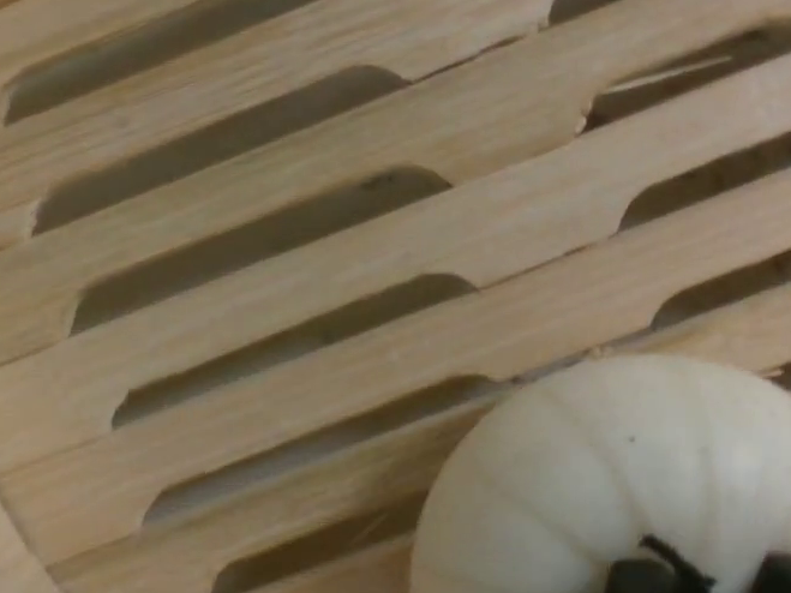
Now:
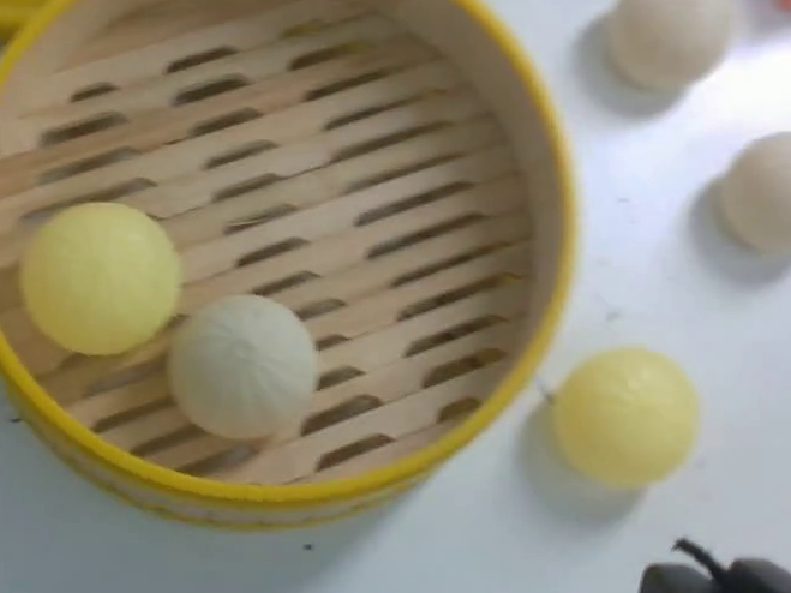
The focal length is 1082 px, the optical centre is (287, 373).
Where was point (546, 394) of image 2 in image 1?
out of view
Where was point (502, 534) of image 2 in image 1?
out of view
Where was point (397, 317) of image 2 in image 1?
out of view
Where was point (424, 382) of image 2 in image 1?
out of view
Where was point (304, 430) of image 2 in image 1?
out of view
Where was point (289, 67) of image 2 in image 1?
out of view
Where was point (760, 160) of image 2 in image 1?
out of view
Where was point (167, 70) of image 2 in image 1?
out of view
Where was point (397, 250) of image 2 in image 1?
out of view
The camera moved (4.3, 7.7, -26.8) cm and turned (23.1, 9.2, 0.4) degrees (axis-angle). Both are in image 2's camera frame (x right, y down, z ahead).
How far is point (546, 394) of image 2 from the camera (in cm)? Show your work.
Match in image 1: out of view, so can't triangulate
Depth ≈ 44.2 cm
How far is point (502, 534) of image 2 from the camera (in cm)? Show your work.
Match in image 1: out of view, so can't triangulate
Depth ≈ 42.3 cm
